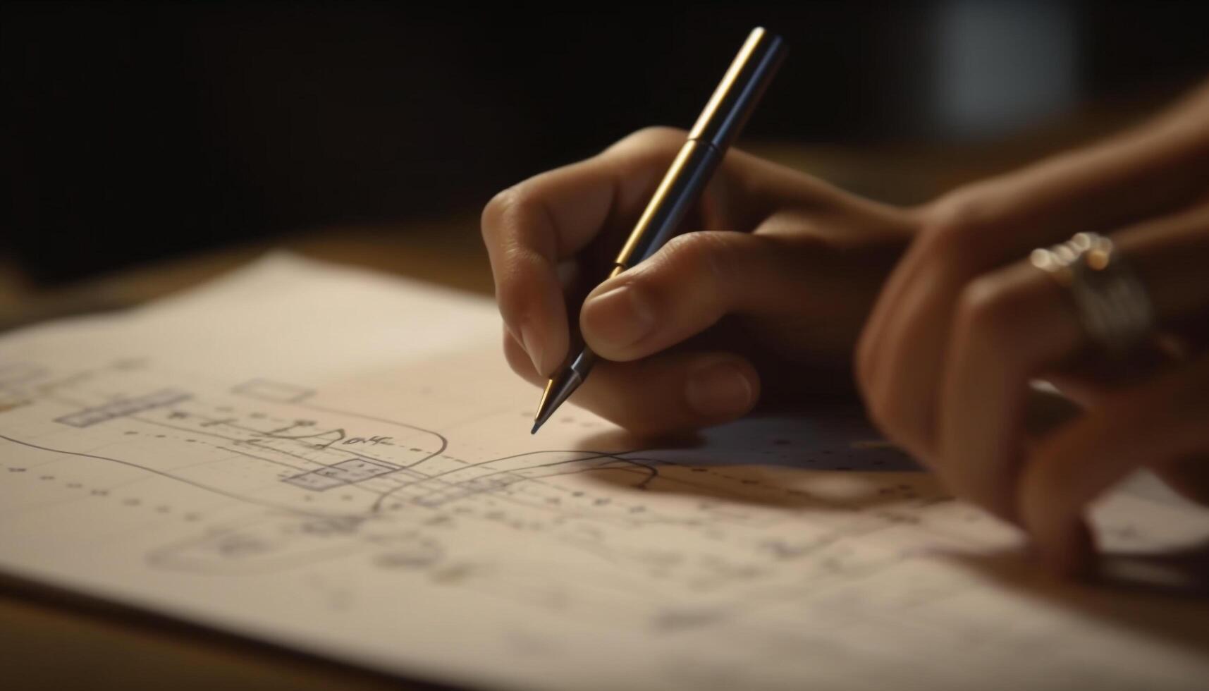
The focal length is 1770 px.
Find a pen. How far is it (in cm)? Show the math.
Location: (683, 183)
Endpoints: (534, 433), (770, 34)
Span in the image = √((770 − 534)² + (433 − 34)²) = 464 px
True span ≈ 13.3 cm
Depth = focal length × true span ÷ span in the image = 1770 × 13.3 ÷ 464 = 50.7 cm
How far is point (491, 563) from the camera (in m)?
0.41
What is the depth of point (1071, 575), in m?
0.40
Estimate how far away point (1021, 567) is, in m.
0.40
